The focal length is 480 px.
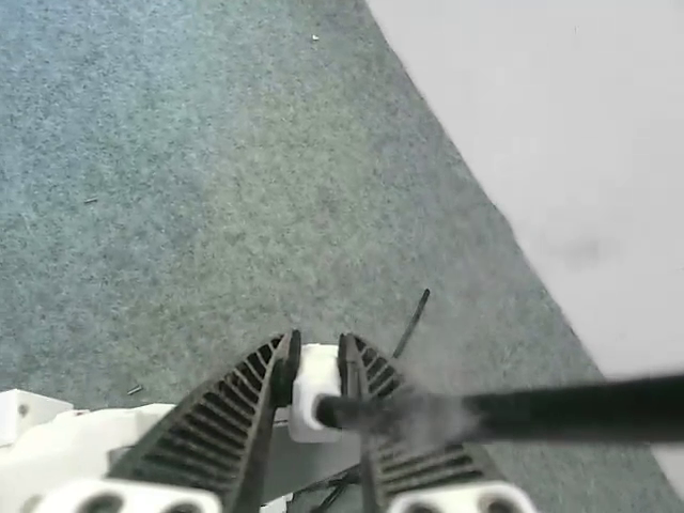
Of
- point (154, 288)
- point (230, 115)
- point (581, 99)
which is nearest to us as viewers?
point (154, 288)

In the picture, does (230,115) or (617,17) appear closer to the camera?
(617,17)

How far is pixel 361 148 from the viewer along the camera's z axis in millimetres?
523

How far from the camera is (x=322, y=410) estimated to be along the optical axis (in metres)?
0.105

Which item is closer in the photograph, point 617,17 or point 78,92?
point 617,17

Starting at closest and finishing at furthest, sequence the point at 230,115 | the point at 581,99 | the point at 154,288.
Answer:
the point at 154,288, the point at 581,99, the point at 230,115

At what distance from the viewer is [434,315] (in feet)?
1.470

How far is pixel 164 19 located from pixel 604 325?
1.813 ft

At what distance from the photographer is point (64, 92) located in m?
0.436

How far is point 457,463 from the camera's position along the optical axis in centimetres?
8.1

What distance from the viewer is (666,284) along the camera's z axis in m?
0.413

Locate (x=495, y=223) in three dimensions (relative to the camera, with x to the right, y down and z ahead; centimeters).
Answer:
(15.7, -3.7, 53.2)

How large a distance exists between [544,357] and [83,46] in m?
0.537

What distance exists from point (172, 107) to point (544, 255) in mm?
404

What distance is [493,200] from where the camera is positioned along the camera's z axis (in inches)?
21.58

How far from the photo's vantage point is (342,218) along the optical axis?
0.468 meters

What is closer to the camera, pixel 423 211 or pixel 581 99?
pixel 581 99

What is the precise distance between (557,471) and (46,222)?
18.19 inches

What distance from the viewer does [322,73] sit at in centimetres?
56.0

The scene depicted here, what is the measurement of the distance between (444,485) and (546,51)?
1.550 feet

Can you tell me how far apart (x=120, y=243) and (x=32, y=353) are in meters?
0.101

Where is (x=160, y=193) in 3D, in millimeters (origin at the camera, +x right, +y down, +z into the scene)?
(-166, -55, 418)

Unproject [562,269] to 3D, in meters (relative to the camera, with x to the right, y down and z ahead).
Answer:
(0.214, 0.013, 0.493)
